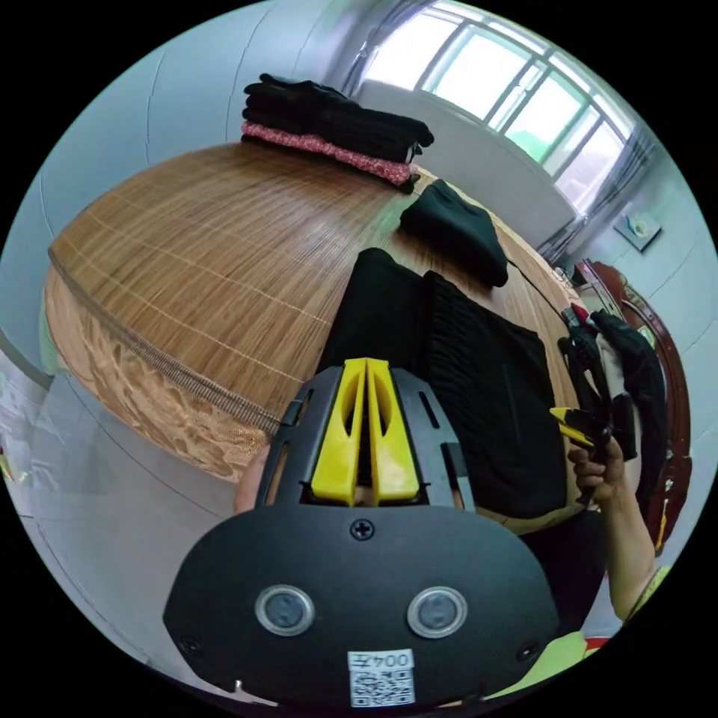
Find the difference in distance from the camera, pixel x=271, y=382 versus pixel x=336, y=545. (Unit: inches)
Roughly 6.7 inches
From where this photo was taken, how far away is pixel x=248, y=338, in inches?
Roughly 8.8 inches
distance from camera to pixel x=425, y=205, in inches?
Roughly 18.0 inches
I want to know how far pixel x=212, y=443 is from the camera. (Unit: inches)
Roughly 7.4 inches
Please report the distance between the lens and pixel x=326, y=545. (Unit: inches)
Roughly 1.7 inches
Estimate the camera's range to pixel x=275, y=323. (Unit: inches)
Roughly 9.6 inches
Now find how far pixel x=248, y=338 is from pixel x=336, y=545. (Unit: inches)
Roughly 9.1 inches
